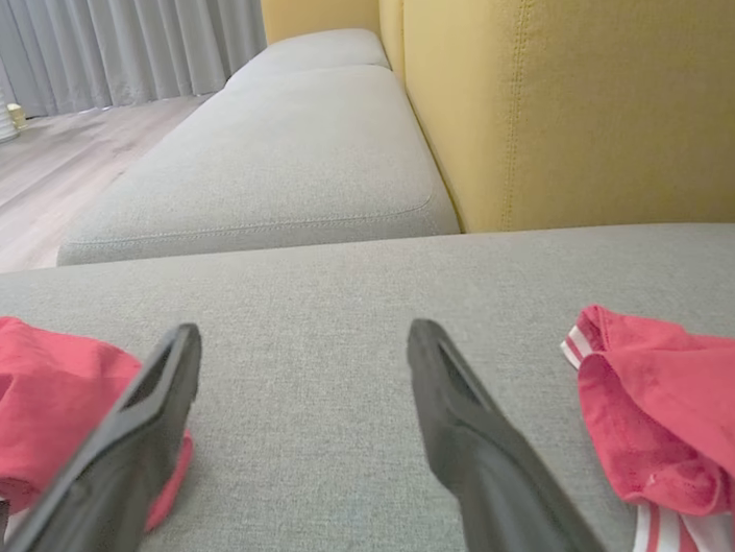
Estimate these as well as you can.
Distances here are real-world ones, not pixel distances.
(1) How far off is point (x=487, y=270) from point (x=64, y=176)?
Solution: roughly 229.9 cm
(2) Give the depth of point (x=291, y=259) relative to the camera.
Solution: roughly 46.2 cm
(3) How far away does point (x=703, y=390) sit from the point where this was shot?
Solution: roughly 23.4 cm
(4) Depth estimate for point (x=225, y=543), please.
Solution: roughly 21.8 cm
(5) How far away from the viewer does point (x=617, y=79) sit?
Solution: roughly 51.4 cm
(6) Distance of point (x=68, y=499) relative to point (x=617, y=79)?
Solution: roughly 56.8 cm
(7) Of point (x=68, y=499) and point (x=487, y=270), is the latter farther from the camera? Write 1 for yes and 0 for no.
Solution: 1
